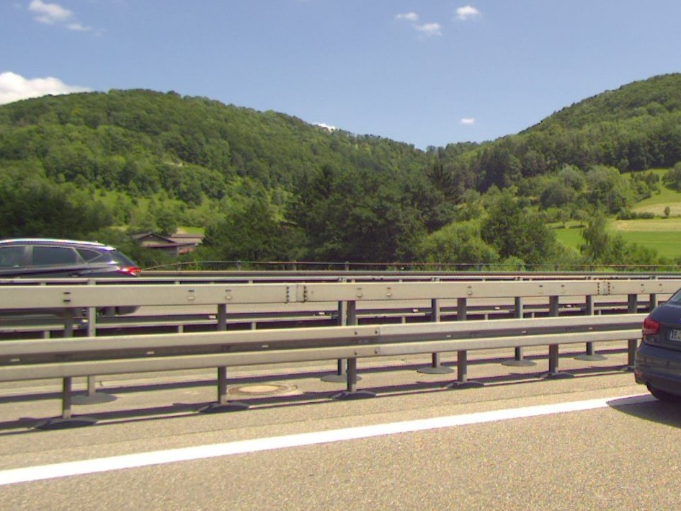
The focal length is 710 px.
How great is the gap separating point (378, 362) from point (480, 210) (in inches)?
2657

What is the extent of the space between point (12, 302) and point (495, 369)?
5.35 metres

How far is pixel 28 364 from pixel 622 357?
4930mm

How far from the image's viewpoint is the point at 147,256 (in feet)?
47.3

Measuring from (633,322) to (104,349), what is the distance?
14.9 ft

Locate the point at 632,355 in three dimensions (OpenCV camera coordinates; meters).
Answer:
(2.56, 0.85, 5.94)

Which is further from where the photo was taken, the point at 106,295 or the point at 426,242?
the point at 426,242

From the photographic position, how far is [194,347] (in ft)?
21.7

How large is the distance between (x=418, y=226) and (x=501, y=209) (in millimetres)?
10570

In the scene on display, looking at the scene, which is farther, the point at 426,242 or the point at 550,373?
the point at 426,242

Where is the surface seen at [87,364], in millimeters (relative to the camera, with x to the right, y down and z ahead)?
(-2017, 851, 6182)

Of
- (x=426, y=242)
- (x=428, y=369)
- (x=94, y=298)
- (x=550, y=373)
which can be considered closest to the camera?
(x=94, y=298)

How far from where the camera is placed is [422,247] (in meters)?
72.2

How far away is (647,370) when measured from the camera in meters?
5.70

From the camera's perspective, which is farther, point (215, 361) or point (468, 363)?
point (468, 363)

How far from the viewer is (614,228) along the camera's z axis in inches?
2640

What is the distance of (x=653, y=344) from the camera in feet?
19.0

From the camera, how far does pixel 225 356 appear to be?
662 centimetres

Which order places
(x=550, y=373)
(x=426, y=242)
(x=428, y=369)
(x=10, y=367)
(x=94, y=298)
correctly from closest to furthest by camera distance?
(x=10, y=367) → (x=94, y=298) → (x=550, y=373) → (x=428, y=369) → (x=426, y=242)

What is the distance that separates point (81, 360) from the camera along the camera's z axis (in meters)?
6.20

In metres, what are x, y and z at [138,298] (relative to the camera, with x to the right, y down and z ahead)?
(-1.73, 0.36, 6.60)

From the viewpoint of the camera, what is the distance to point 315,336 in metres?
7.01

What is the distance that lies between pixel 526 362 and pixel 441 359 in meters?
1.17
